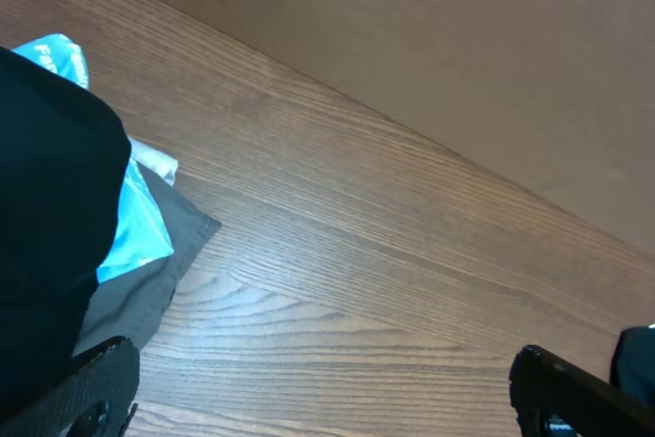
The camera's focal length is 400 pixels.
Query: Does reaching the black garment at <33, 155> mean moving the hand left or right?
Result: Left
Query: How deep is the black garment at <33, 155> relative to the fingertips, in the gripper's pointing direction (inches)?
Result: 5.8 in
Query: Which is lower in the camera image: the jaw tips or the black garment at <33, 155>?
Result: The jaw tips
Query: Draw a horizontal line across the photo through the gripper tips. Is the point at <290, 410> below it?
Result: Yes
